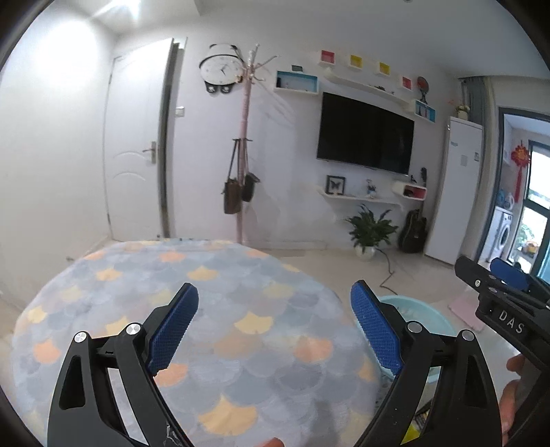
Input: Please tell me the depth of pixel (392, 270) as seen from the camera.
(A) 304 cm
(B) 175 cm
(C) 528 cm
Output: (B)
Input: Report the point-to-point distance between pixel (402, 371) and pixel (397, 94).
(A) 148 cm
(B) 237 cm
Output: (B)
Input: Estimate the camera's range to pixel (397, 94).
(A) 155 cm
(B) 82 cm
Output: (A)
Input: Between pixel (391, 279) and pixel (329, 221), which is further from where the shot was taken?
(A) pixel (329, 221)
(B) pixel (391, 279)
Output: (A)
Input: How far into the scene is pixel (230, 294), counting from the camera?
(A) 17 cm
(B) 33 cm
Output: (B)
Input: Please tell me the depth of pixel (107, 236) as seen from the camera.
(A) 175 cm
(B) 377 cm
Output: (A)
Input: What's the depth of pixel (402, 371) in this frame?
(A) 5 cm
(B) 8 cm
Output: (A)
